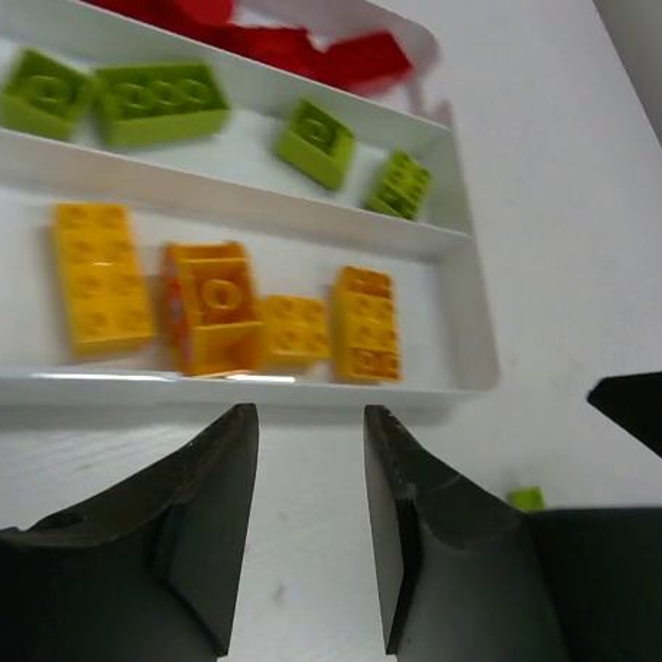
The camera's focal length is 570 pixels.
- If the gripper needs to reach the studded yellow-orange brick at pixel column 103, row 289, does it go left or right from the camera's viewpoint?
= left
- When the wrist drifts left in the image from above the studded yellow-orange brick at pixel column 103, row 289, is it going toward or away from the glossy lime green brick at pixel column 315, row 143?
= away from
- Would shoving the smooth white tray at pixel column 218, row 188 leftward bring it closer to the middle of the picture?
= no
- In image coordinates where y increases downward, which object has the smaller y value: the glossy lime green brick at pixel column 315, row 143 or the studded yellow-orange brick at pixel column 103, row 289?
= the glossy lime green brick
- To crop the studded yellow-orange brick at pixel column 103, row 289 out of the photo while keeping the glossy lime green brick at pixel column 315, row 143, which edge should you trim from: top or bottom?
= bottom
